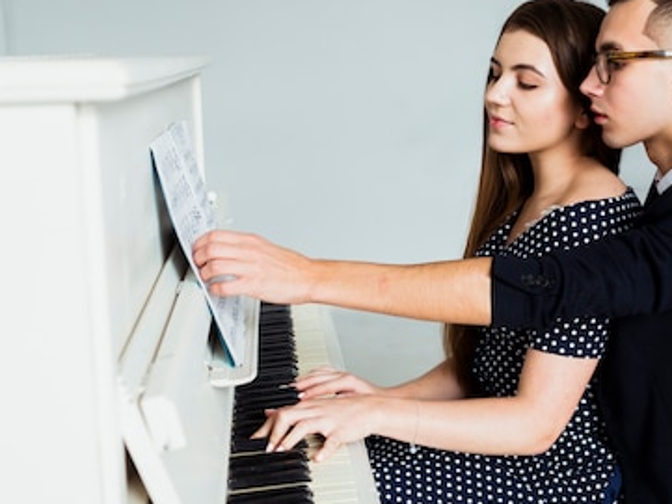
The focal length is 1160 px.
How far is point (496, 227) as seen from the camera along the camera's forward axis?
1779 mm

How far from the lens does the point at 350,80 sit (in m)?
5.24

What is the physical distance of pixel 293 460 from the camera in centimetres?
144

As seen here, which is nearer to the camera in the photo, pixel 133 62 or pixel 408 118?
pixel 133 62

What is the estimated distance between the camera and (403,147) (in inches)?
210

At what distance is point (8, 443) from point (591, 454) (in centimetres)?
86

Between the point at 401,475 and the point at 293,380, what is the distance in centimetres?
23

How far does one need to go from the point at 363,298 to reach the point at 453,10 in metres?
4.06

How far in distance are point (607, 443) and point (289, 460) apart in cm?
46

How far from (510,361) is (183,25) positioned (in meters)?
3.70

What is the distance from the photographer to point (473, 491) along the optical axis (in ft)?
5.32

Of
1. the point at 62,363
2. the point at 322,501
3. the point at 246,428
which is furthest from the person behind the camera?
the point at 246,428

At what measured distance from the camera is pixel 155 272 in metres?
1.41

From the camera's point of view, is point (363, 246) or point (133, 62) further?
point (363, 246)

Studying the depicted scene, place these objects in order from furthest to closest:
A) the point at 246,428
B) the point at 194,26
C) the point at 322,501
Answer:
the point at 194,26 > the point at 246,428 > the point at 322,501

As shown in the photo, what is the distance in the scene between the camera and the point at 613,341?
1547 mm

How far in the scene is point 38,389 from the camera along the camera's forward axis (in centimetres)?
102

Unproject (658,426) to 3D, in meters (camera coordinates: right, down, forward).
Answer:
(0.42, 0.23, 1.49)

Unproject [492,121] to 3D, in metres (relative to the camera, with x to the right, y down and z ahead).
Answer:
(0.22, -0.19, 1.66)

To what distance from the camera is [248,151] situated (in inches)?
205

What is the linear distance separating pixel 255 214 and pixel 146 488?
13.8 ft

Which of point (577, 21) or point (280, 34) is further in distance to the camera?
point (280, 34)

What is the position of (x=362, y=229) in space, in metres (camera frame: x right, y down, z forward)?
(0.12, -0.10, 5.36)
